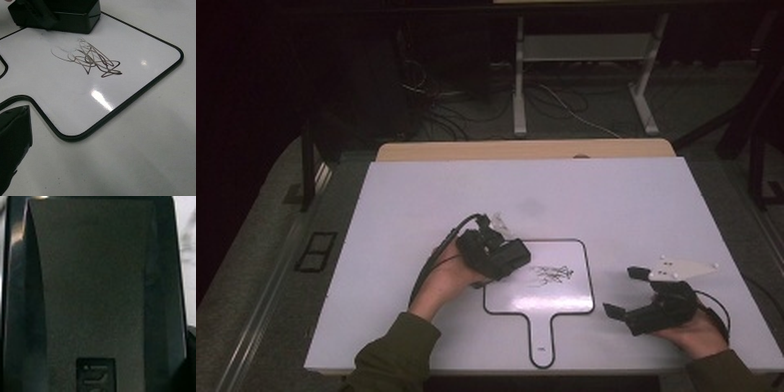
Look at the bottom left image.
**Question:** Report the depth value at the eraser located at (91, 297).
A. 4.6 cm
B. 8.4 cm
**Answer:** B.

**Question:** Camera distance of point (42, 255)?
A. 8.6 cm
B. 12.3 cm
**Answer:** A.

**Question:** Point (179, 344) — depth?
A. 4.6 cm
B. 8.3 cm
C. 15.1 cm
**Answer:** B.

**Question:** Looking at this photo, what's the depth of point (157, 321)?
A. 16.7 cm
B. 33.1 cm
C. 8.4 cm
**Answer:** C.

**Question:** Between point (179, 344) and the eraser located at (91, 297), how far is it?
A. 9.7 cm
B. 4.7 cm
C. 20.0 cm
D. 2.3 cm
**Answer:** D.

